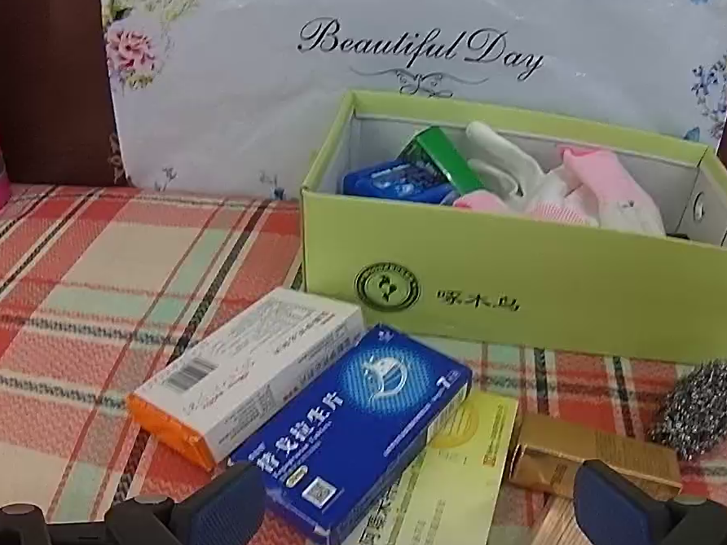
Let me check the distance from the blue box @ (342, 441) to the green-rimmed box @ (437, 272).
Somewhere around 0.113 meters.
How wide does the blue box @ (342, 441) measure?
Something like 0.058 meters.
